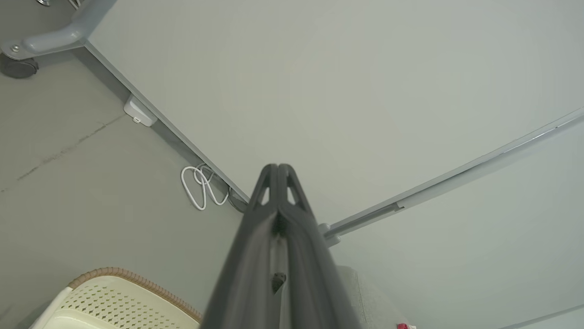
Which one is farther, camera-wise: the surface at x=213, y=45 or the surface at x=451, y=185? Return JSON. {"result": "surface at x=451, y=185"}
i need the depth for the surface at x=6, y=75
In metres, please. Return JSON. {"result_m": 0.488}
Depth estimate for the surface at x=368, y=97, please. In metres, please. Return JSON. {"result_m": 0.698}
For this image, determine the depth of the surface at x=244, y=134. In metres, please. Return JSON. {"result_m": 0.771}
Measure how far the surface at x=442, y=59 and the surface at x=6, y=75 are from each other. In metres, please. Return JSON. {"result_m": 1.015}
